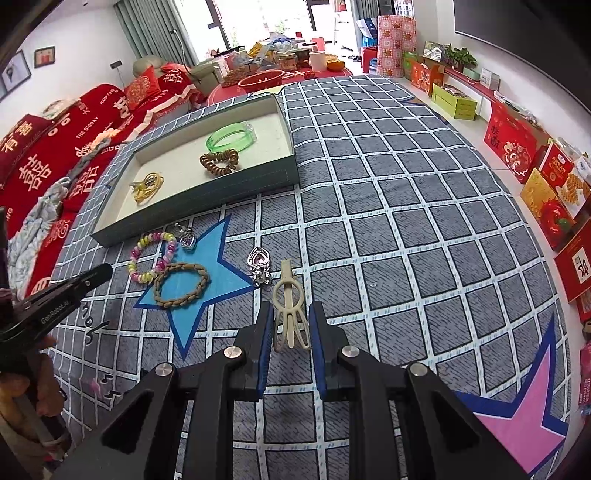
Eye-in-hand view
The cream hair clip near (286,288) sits five inches from the camera.
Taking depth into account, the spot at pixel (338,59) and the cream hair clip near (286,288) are forty-eight inches apart.
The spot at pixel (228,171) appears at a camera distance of ten inches.
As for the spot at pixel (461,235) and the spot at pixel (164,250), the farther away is the spot at pixel (164,250).
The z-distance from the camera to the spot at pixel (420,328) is five inches.
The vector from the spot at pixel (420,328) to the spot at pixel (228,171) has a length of ten inches.
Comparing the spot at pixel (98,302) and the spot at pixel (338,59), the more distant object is the spot at pixel (338,59).
